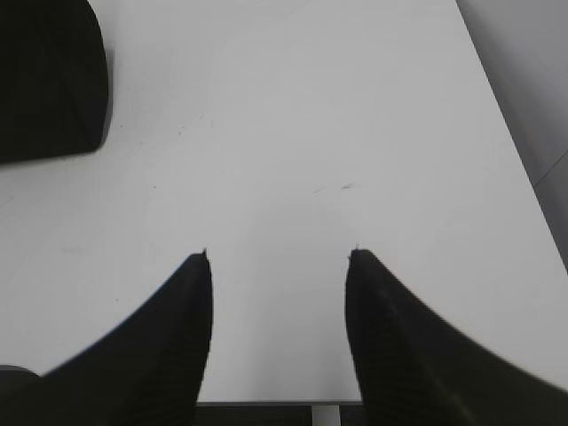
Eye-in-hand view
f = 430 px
Would you say the spot at pixel (513,255) sits under 200 millimetres away from the camera?
Answer: No
Which of these two is further from the camera: the bag near (48,81), the spot at pixel (288,50)?
Answer: The spot at pixel (288,50)
distance camera the spot at pixel (179,119)
A rough figure will do.
Answer: 431 millimetres
What's the camera depth reading for the spot at pixel (413,375)? A rough figure will do.
Answer: 72 millimetres
Give me the direct distance from the spot at pixel (145,88) to the bag near (48,81). A rough figure will do.
Answer: 113 millimetres
Is the spot at pixel (489,145) less than 900 millimetres out from the lens?
Answer: Yes
Work out how far the spot at pixel (205,32) is from the camera's viewpoint. A rough figure will do.
Answer: 491 millimetres
